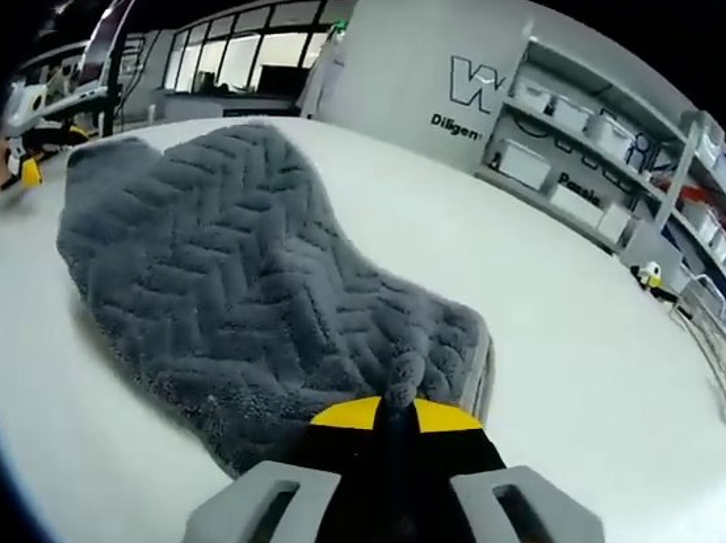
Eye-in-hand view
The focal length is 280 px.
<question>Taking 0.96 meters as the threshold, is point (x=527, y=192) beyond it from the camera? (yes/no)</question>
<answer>yes</answer>
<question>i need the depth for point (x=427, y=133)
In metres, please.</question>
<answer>2.3</answer>
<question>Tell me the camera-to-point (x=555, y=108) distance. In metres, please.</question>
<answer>1.4</answer>
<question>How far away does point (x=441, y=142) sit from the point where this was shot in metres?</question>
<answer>2.3</answer>
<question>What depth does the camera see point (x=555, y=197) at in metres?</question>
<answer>1.6</answer>
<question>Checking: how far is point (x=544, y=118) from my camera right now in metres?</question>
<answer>1.4</answer>
